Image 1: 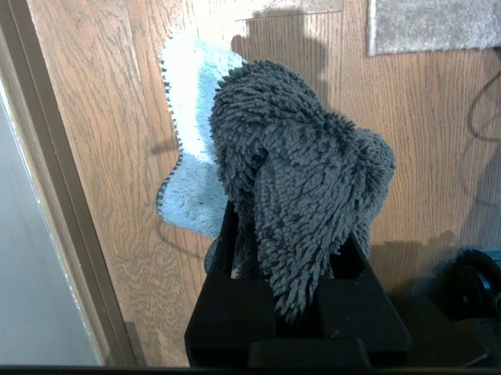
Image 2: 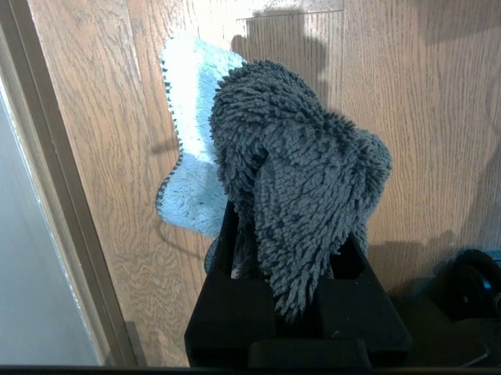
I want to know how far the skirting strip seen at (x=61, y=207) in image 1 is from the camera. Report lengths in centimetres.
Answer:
about 49.0 cm
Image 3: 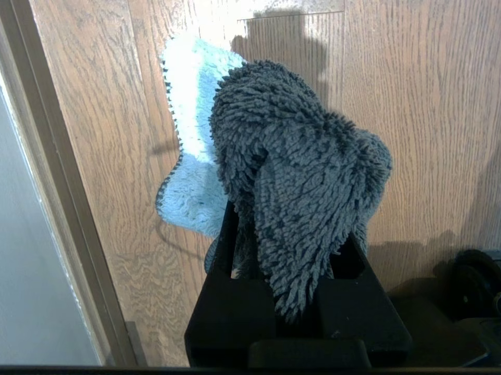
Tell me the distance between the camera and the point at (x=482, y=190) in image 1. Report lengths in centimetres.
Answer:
about 51.7 cm
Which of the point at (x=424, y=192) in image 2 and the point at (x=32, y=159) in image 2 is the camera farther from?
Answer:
the point at (x=424, y=192) in image 2
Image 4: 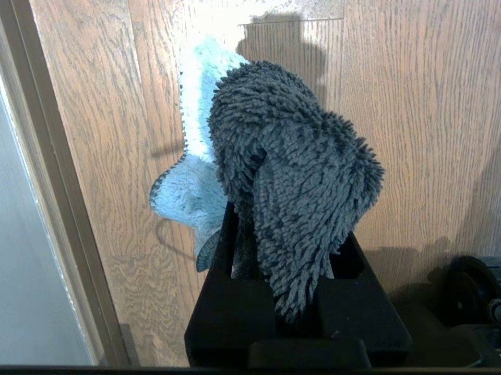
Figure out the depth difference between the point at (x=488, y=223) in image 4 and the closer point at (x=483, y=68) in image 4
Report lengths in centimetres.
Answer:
about 9.1 cm
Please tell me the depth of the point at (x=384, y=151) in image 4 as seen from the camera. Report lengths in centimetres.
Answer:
about 49.8 cm
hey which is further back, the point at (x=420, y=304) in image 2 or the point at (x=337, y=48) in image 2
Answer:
the point at (x=420, y=304) in image 2
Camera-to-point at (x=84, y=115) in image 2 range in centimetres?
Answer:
about 49.4 cm
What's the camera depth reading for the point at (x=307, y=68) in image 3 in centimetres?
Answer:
about 45.7 cm
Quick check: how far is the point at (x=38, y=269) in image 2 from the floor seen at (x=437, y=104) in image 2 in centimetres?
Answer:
about 59.7 cm
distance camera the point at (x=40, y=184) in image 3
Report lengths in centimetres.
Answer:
about 46.3 cm
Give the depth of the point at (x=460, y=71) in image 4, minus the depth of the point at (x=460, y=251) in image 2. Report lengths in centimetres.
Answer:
-11.0 cm
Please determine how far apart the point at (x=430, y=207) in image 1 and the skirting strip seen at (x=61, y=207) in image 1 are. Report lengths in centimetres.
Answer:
about 55.7 cm
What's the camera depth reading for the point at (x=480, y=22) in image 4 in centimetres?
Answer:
about 42.7 cm
